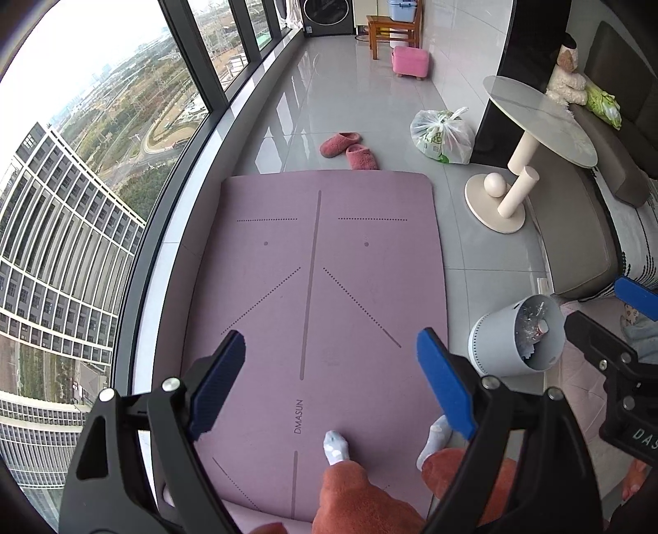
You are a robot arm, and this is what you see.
| the tied white plastic bag distance from viewpoint (mm) | 956 |
| the pink stool camera distance (mm) | 1331 |
| the point at (180, 130) camera depth (mm) | 992 |
| pixel of the mauve yoga mat | (329, 267) |
| camera depth of the point at (378, 75) (mm) | 1521 |
